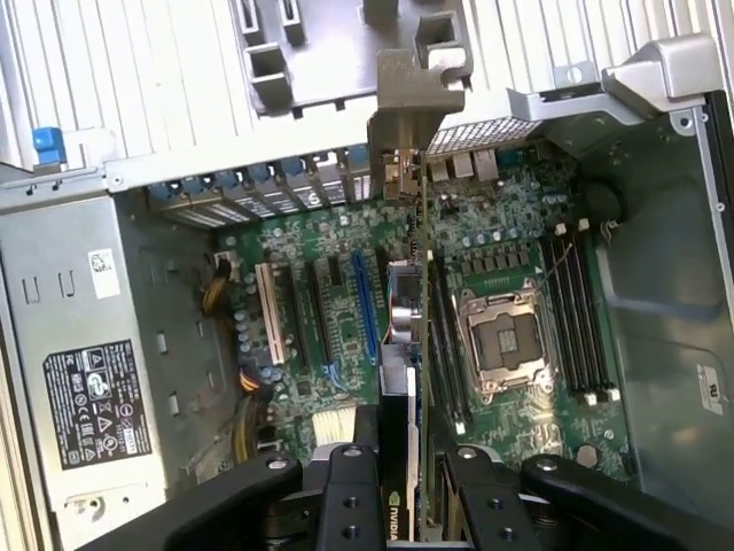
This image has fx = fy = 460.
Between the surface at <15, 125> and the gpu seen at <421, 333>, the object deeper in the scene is the surface at <15, 125>.
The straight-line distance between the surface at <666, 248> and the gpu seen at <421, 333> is 24.1 centimeters.
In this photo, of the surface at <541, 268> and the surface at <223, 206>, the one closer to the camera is the surface at <223, 206>.
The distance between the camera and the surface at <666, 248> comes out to 30.4 centimeters.
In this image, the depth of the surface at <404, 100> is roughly 12.6 centimeters.
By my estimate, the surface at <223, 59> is 40.8 centimeters from the camera.
